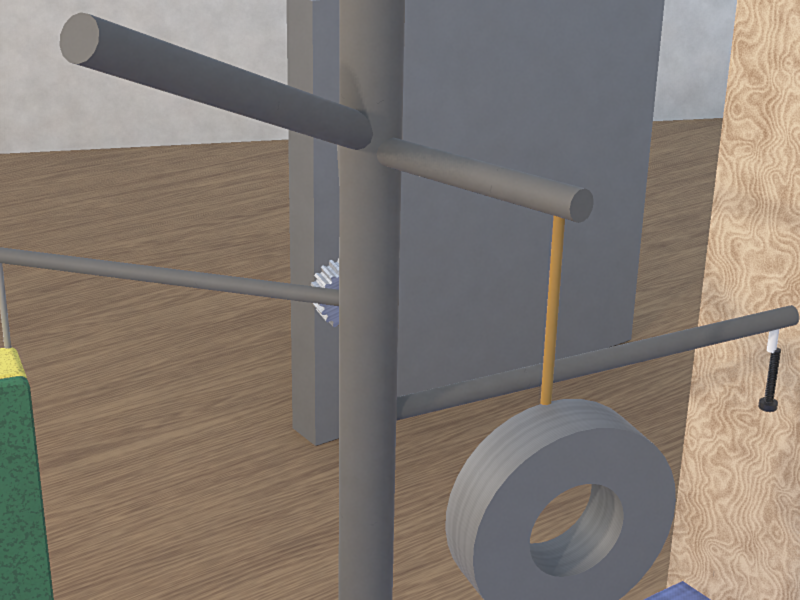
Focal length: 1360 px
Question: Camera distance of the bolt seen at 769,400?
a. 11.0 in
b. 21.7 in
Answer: b

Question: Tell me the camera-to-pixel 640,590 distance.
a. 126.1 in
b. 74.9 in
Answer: b

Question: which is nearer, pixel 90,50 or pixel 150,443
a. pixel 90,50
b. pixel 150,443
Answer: a

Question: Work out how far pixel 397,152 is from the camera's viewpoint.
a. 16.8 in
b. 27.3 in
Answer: a

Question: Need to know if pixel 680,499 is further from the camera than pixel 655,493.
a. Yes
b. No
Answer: a

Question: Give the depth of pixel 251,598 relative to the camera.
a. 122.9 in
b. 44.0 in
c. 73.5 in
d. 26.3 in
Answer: c

